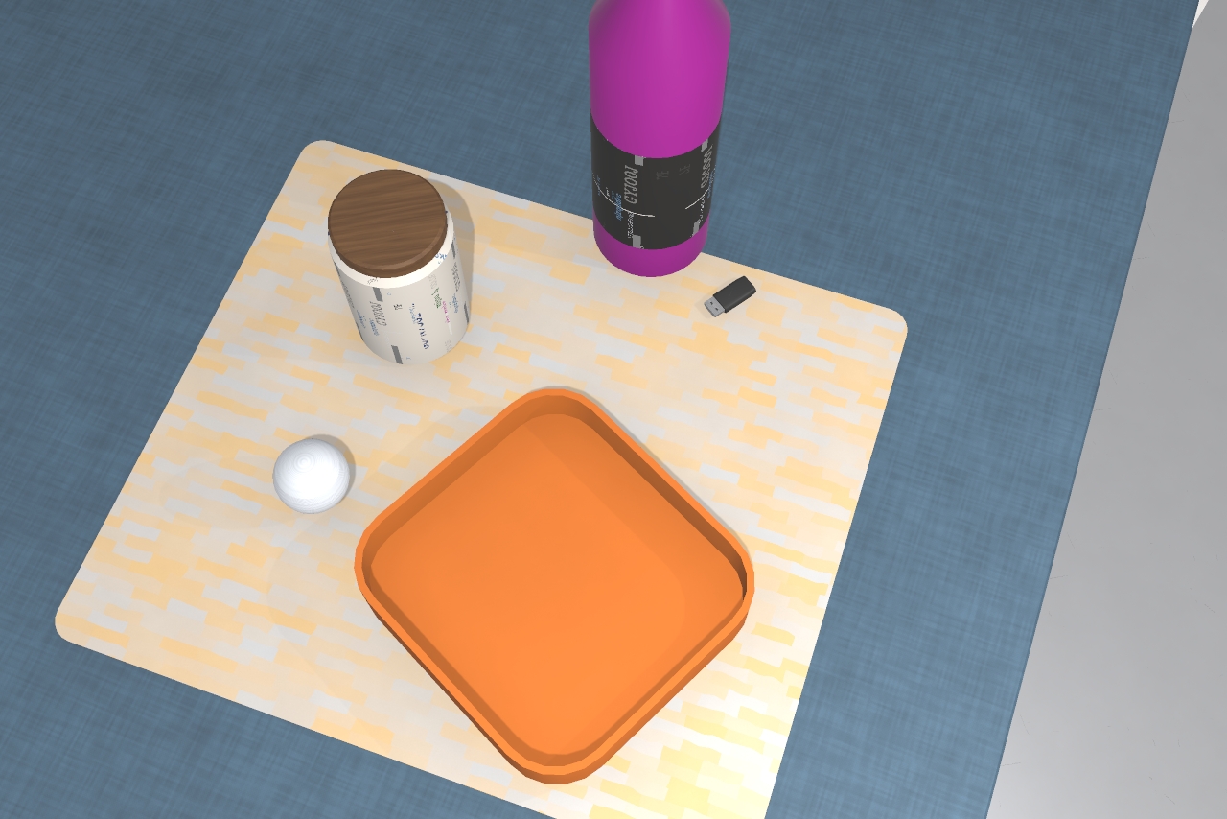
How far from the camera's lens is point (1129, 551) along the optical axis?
1883 mm

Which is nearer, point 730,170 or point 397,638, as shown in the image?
point 397,638

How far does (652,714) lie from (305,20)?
0.642m

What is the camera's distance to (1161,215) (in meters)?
2.106

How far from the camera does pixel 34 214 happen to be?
3.507ft

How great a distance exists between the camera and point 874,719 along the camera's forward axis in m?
0.908

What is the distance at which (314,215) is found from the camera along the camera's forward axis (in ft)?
3.501

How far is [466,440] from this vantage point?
989mm

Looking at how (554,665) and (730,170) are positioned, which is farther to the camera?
(730,170)

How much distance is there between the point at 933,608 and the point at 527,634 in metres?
0.275

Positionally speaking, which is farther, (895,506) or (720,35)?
(895,506)

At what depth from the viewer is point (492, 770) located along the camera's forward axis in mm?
893

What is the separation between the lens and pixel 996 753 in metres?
0.899

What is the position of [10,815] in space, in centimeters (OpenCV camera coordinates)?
(-38.5, 25.9, 88.2)

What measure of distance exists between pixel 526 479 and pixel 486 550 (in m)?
0.059

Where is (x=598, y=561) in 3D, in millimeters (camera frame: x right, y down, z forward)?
(-10, 104, 948)

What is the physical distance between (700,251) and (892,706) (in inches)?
14.37
